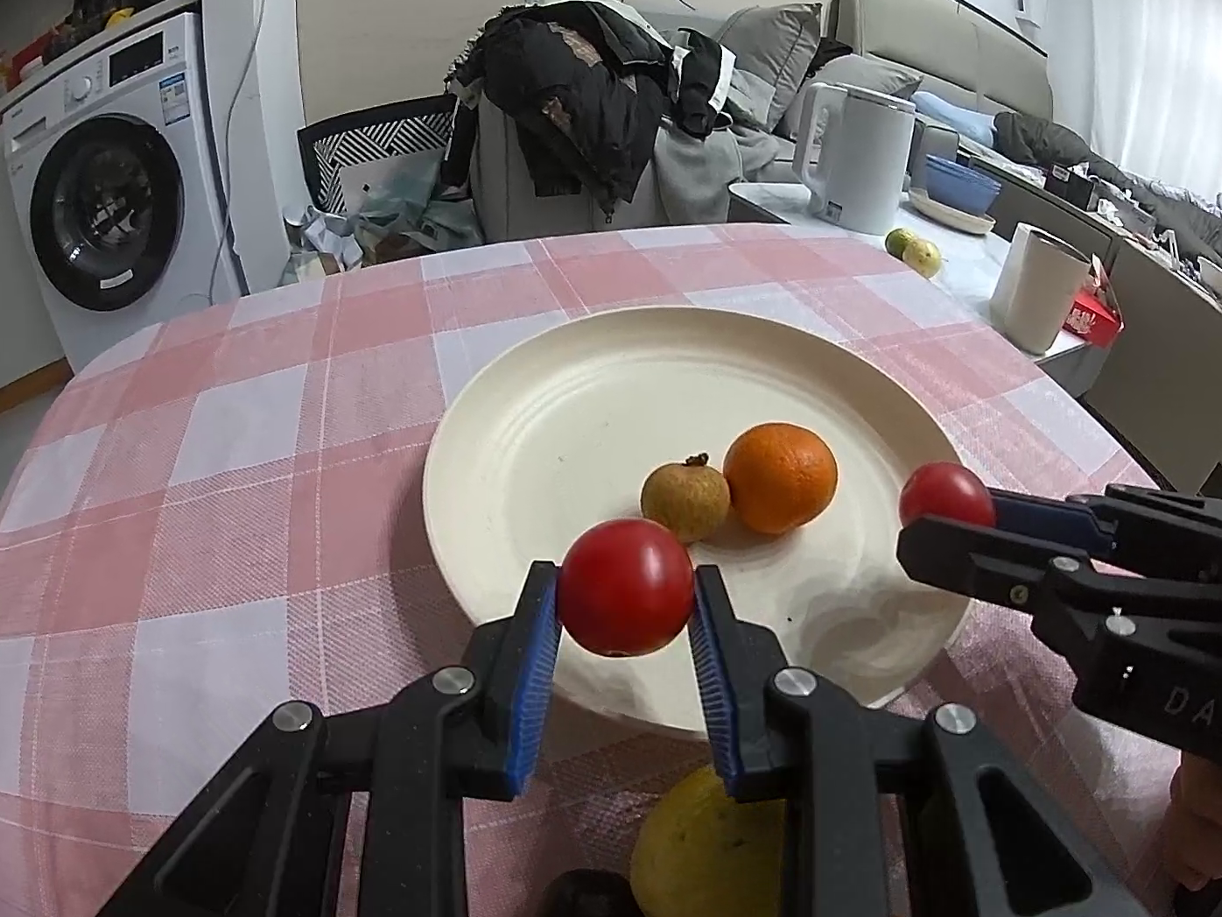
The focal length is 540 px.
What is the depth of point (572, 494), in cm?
22.0
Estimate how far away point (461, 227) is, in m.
1.571
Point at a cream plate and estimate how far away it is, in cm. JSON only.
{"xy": [551, 379], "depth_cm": 25.9}
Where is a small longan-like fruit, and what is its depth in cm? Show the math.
Position in the image: (686, 500)
Edge pixels: (673, 462), (698, 541)
Span in pixels = sqrt((698 - 673)^2 + (541 - 462)^2) = 83 px
Real span ≈ 3.0 cm
Distance from the camera = focal length * real span / span in pixels = 540 * 3.0 / 83 = 19.5 cm
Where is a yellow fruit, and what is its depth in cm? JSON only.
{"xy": [700, 863], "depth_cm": 8.6}
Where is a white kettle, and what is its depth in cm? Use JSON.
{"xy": [859, 156], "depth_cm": 78.4}
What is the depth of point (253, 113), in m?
0.865
